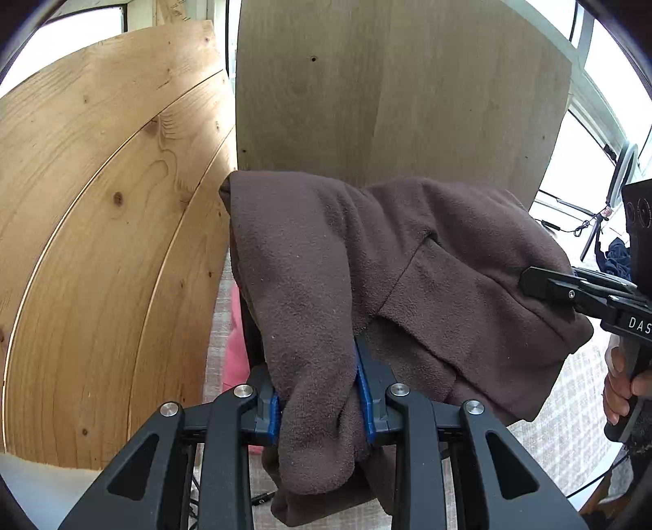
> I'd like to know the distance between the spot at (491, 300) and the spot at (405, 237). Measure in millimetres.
approximately 76 millimetres
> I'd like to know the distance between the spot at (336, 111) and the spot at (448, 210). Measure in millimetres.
approximately 210 millimetres
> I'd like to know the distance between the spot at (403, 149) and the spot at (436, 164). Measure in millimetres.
approximately 62 millimetres
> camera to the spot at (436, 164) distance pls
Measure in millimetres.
approximately 325 millimetres
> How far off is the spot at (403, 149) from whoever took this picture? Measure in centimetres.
approximately 30.8 centimetres
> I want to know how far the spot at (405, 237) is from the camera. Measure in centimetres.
approximately 14.6 centimetres
